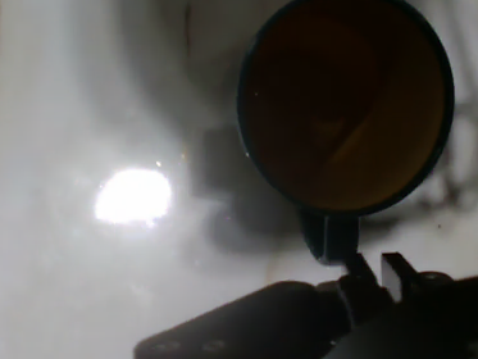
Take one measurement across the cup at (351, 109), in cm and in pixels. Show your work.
Actual size ≈ 8.3 cm
Edge pixels: (284, 6), (407, 194)
Apparent size = sqrt((407 - 284)^2 + (194 - 6)^2) = 225 px
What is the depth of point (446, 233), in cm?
32.8
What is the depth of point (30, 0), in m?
0.28
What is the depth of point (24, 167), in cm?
28.6
